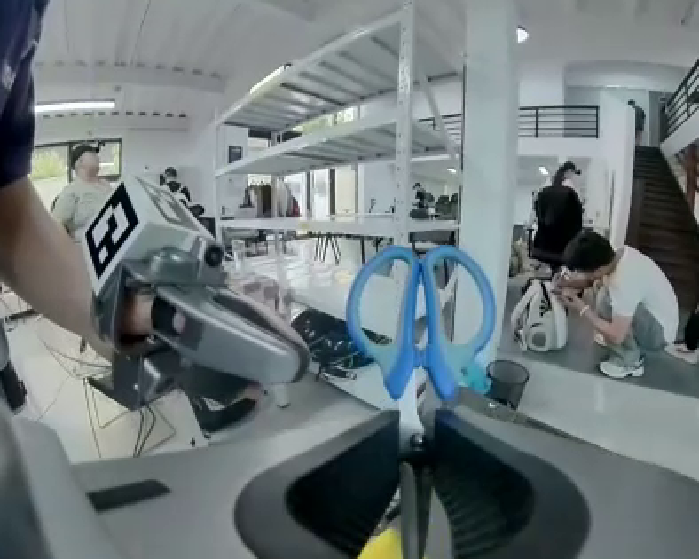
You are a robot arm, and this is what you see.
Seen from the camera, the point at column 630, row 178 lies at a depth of 5.3 feet.
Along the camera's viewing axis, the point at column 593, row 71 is 12.4 feet out.
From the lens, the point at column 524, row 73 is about 15.1 feet away.
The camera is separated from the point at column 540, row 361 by 3.9 feet.
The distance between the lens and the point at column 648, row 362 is 3.0 feet.
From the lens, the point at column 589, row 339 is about 4.2 feet away.
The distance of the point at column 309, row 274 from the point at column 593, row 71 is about 26.7 feet.
